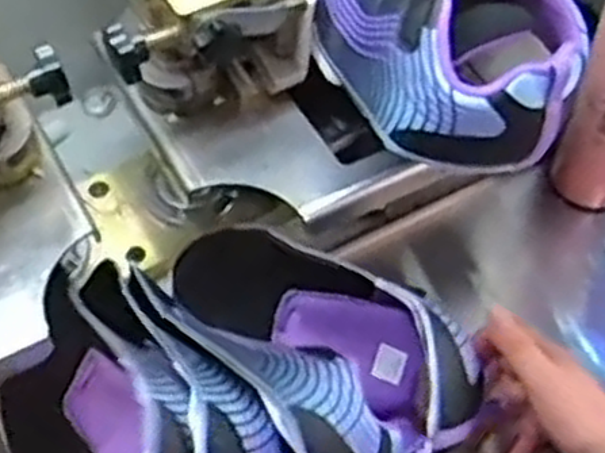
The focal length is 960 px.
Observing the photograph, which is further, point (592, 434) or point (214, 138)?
point (214, 138)

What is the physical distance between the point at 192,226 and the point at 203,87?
15.2 centimetres

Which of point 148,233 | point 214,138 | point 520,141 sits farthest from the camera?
point 148,233

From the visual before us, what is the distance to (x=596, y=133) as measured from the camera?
2.373 feet

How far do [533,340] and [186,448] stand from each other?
0.234 meters

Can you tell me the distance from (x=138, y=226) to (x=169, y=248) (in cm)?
3.1

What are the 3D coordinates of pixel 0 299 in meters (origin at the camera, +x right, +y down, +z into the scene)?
(-0.179, 0.043, 0.567)

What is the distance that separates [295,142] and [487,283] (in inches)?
12.83

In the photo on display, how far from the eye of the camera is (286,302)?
2.187 feet

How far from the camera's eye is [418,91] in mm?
530

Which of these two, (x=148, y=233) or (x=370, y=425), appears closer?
(x=370, y=425)

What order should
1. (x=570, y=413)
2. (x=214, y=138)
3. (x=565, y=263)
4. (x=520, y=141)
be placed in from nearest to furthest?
(x=520, y=141) → (x=570, y=413) → (x=214, y=138) → (x=565, y=263)

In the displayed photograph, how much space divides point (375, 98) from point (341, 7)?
0.069 m

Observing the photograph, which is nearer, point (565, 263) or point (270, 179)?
point (270, 179)

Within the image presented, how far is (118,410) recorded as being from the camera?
0.630 m

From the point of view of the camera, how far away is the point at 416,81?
530mm

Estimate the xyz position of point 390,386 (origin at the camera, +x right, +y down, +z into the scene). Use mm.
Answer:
(60, 110, 659)

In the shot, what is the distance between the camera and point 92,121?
84.8cm

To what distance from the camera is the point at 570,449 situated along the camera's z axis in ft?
1.950

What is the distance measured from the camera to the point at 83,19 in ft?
2.623

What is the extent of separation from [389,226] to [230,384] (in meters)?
0.264

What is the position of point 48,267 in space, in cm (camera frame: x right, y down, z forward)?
(-15.6, 2.5, 58.9)

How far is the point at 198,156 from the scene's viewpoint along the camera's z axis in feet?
2.074
